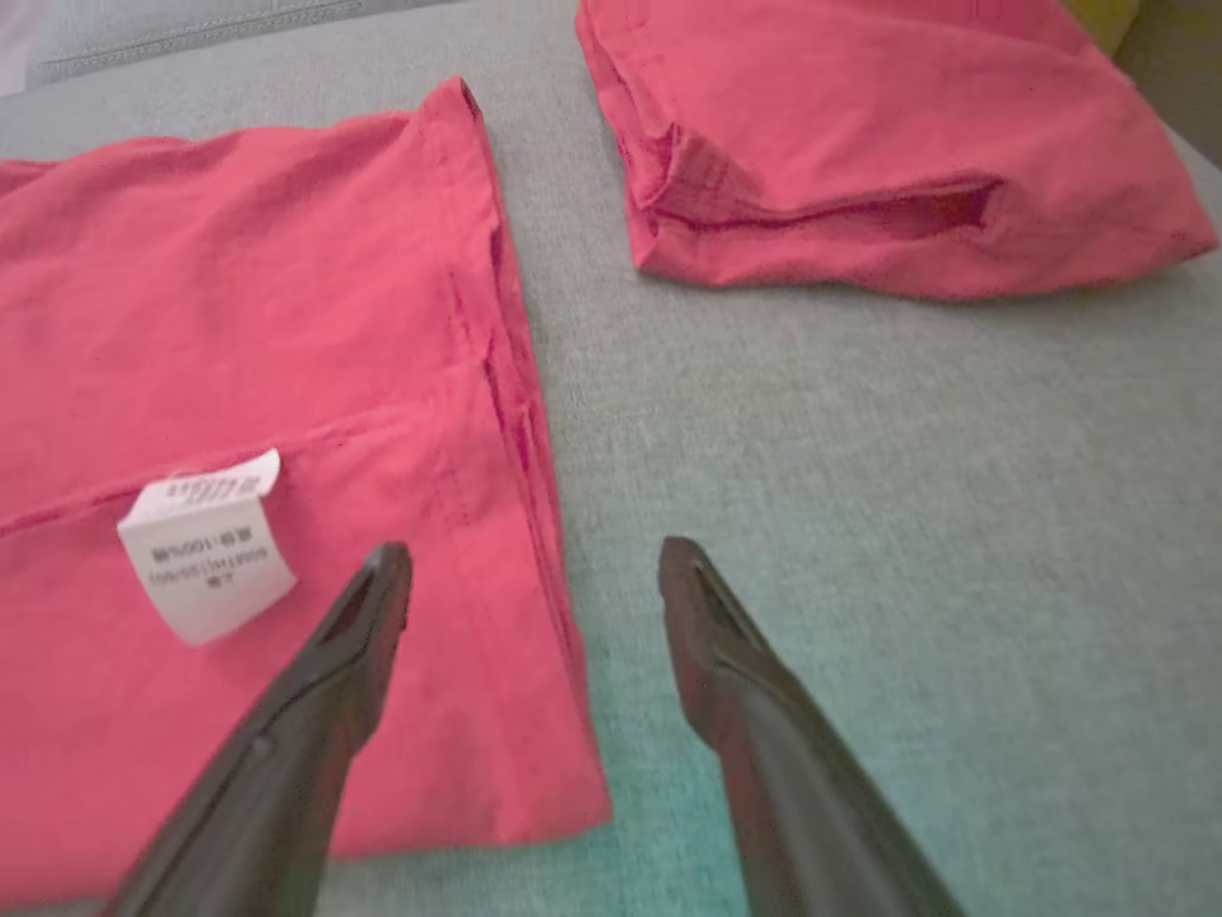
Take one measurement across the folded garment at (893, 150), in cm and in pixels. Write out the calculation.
Physical size: about 15.2 cm
Edges: (619, 150), (1175, 150)
Apparent size = 1175 - 619 = 556 px
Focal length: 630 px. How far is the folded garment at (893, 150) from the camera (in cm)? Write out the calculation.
Depth = focal length * physical size / apparent size = 630 * 15.2 / 556 = 17.2 cm
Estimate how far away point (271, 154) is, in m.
0.208
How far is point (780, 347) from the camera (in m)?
0.164
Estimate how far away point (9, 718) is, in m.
0.130
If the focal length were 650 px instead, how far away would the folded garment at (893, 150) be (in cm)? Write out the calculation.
Depth = focal length * physical size / apparent size = 650 * 15.2 / 556 = 17.8 cm
